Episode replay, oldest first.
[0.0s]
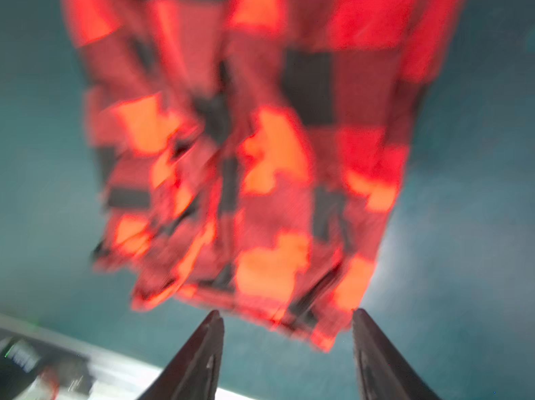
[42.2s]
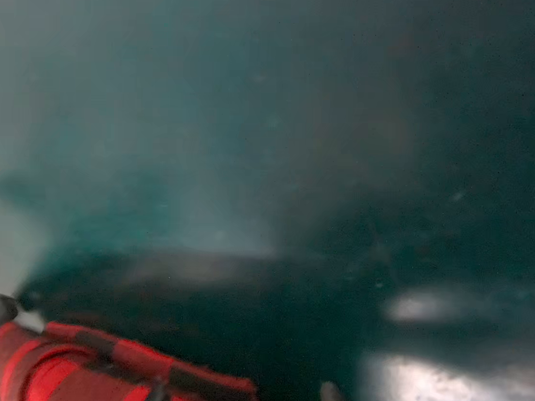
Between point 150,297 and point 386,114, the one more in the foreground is point 386,114.
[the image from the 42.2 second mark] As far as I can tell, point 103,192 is 143 mm from the camera.
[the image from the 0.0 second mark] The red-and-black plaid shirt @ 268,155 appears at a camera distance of 146 mm.
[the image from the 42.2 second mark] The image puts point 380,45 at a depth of 83 mm.
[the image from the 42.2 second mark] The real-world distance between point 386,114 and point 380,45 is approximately 15 mm.
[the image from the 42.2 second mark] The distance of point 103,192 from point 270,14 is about 103 mm.
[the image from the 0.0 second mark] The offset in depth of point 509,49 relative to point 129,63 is -42 mm.
